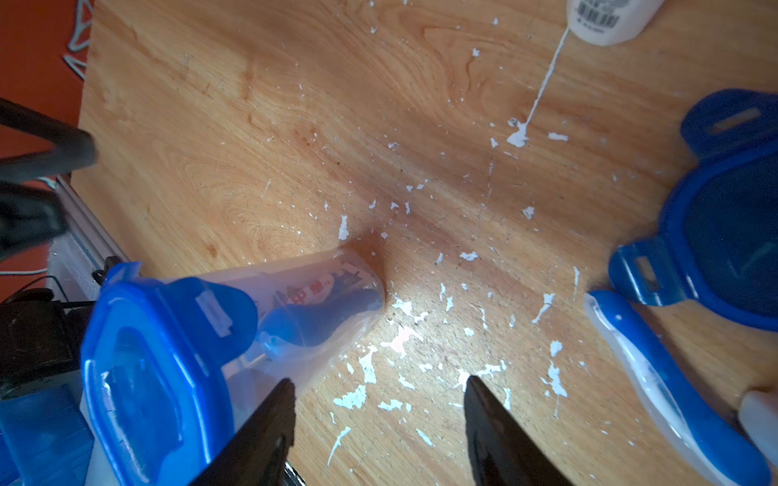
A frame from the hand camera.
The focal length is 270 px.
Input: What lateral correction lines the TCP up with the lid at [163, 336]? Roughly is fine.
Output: Centering the tool tip on the lid at [163, 336] calls for a sideways translation of 7 cm to the left.
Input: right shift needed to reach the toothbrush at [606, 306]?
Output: Yes.
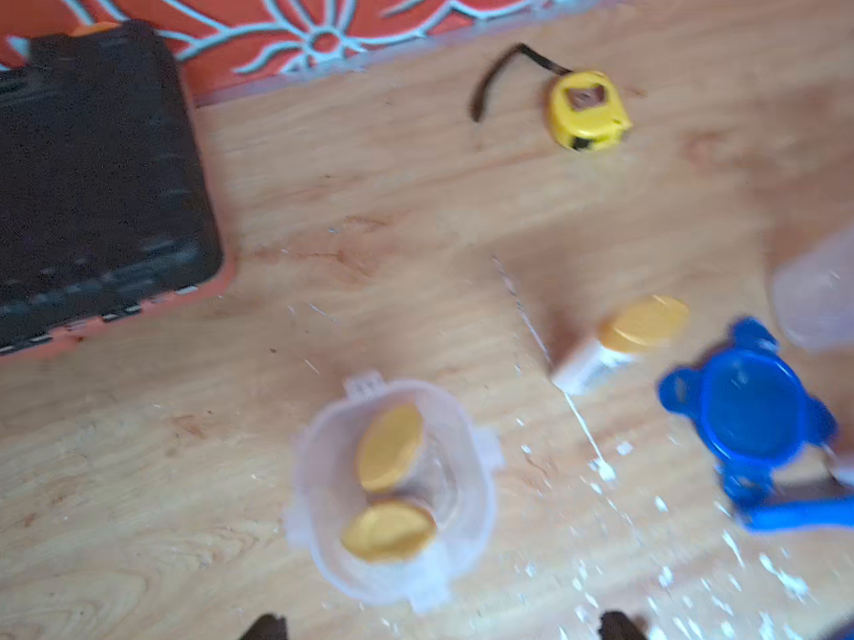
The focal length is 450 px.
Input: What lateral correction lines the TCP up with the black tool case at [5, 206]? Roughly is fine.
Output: Centering the tool tip on the black tool case at [5, 206] calls for a sideways translation of 28 cm to the left.
